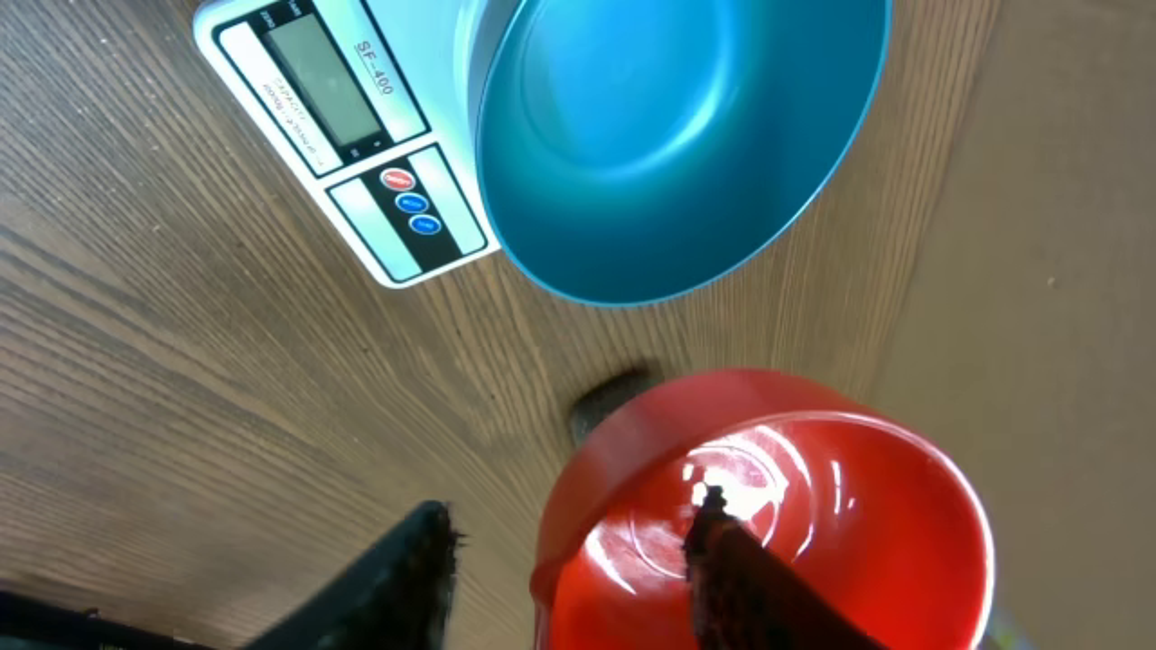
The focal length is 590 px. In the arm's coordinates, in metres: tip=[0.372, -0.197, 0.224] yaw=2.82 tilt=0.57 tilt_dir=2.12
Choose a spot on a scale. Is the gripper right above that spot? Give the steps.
Scale: pixel (351, 73)
Going straight down, the gripper lands at: (340, 56)
Gap right in the picture ~ 0.003 m
Gap up in the picture ~ -0.008 m
Picture right, in the arm's axes = (cos(yaw), sin(yaw)) = (cos(2.82), sin(2.82)) = (-0.949, 0.316)
Picture up, in the arm's axes = (-sin(yaw), cos(yaw)) = (-0.316, -0.949)
Move = gap right * picture right + gap up * picture up = 0.003 * (-0.949, 0.316) + (-0.008) * (-0.316, -0.949) = (0.000, 0.009) m
New position = tip + move = (0.372, -0.197) + (0.000, 0.009) = (0.372, -0.188) m
Distance to move = sqrt(0.000**2 + 0.009**2) = 0.009 m
Lined up (within 0.02 m)? 0.009 < 0.02, so yes
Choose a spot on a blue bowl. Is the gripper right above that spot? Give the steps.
Blue bowl: pixel (676, 107)
Going straight down, the gripper lands at: (340, 56)
Gap right in the picture ~ 0.142 m
Gap up in the picture ~ -0.040 m
Picture right, in the arm's axes = (cos(yaw), sin(yaw)) = (cos(2.82), sin(2.82)) = (-0.949, 0.316)
Picture up, in the arm's axes = (-sin(yaw), cos(yaw)) = (-0.316, -0.949)
Move = gap right * picture right + gap up * picture up = 0.142 * (-0.949, 0.316) + (-0.040) * (-0.316, -0.949) = (-0.122, 0.083) m
New position = tip + move = (0.372, -0.197) + (-0.122, 0.083) = (0.250, -0.114) m
Distance to move = sqrt((-0.122)**2 + 0.083**2) = 0.148 m
Lined up (within 0.02 m)? 0.148 >= 0.02, so no
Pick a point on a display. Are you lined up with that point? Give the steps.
Display: pixel (298, 42)
Going straight down, the gripper lands at: (340, 56)
Gap right in the picture ~ -0.014 m
Gap up in the picture ~ 0.006 m
Picture right, in the arm's axes = (cos(yaw), sin(yaw)) = (cos(2.82), sin(2.82)) = (-0.949, 0.316)
Picture up, in the arm's axes = (-sin(yaw), cos(yaw)) = (-0.316, -0.949)
Move = gap right * picture right + gap up * picture up = -0.014 * (-0.949, 0.316) + 0.006 * (-0.316, -0.949) = (0.011, -0.010) m
New position = tip + move = (0.372, -0.197) + (0.011, -0.010) = (0.383, -0.207) m
Distance to move = sqrt(0.011**2 + (-0.010)**2) = 0.015 m
Lined up (within 0.02 m)? 0.015 < 0.02, so yes
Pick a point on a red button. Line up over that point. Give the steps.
Red button: pixel (400, 179)
Going straight down, the gripper lands at: (340, 56)
Gap right in the picture ~ 0.011 m
Gap up in the picture ~ -0.059 m
Picture right, in the arm's axes = (cos(yaw), sin(yaw)) = (cos(2.82), sin(2.82)) = (-0.949, 0.316)
Picture up, in the arm's axes = (-sin(yaw), cos(yaw)) = (-0.316, -0.949)
Move = gap right * picture right + gap up * picture up = 0.011 * (-0.949, 0.316) + (-0.059) * (-0.316, -0.949) = (0.008, 0.059) m
New position = tip + move = (0.372, -0.197) + (0.008, 0.059) = (0.380, -0.138) m
Distance to move = sqrt(0.008**2 + 0.059**2) = 0.060 m
Lined up before the move (within 0.02 m)? 0.060 >= 0.02, so no
